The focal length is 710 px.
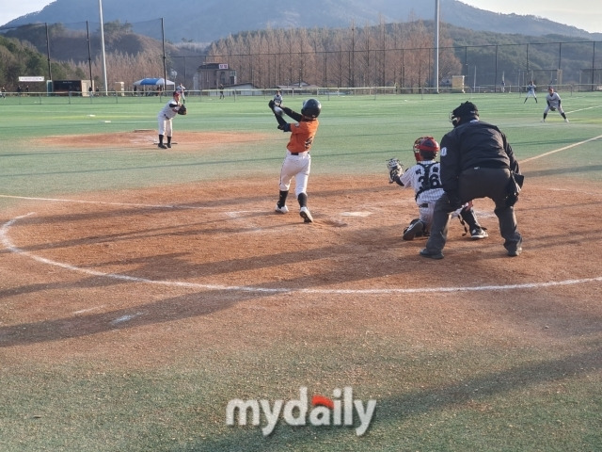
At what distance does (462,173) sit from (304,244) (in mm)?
2115

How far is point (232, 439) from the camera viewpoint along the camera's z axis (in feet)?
13.1

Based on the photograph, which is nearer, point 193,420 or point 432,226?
point 193,420

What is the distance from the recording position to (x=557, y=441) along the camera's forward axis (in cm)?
390

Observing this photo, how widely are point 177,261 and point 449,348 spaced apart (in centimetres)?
374

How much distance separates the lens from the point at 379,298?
21.7 ft

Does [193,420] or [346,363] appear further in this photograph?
[346,363]

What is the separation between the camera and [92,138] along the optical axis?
24609 millimetres

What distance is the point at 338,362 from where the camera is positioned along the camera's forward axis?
507 cm

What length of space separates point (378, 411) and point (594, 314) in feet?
9.00

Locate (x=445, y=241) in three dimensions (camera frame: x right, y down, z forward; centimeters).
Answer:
(165, 18, 812)

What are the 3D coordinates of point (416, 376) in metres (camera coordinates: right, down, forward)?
(0.78, 1.02, 4.80)

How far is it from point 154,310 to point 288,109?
4.74m

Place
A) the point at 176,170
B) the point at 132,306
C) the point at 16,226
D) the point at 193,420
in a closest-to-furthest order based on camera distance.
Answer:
1. the point at 193,420
2. the point at 132,306
3. the point at 16,226
4. the point at 176,170

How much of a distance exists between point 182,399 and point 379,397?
1238 millimetres

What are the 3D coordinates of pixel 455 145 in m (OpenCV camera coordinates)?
(1.75, -0.91, 8.01)

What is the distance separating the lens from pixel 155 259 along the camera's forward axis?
812 cm

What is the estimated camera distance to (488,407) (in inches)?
171

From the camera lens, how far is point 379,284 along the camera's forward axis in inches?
277

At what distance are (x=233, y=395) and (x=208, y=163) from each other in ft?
43.9

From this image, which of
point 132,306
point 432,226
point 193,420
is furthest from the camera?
point 432,226

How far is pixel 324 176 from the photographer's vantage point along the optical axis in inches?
587
